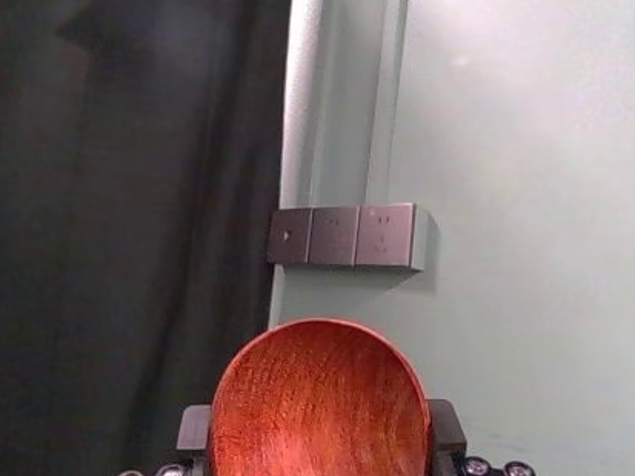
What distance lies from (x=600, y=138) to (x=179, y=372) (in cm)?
65.4

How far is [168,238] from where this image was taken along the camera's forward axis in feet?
2.997

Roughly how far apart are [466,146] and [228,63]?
1.370 ft

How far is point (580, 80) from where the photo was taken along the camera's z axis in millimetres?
746

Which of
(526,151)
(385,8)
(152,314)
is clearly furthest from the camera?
(385,8)

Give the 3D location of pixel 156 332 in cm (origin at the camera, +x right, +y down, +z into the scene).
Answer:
(-24.1, 14.1, 89.8)

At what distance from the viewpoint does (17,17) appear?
2.564ft

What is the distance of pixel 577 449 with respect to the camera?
2.240 ft

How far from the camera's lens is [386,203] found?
89.2cm

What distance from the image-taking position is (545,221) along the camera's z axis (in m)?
0.745

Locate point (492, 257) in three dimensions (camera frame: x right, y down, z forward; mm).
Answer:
(219, 23, 779)

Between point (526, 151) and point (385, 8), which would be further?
point (385, 8)

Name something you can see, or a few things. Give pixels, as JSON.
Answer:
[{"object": "bowl", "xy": [320, 439]}]

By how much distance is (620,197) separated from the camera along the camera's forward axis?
697 mm

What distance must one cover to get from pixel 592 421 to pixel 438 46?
53.2 centimetres

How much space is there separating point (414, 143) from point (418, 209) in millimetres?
116

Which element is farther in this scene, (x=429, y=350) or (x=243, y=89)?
(x=243, y=89)

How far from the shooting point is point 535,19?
2.608 ft
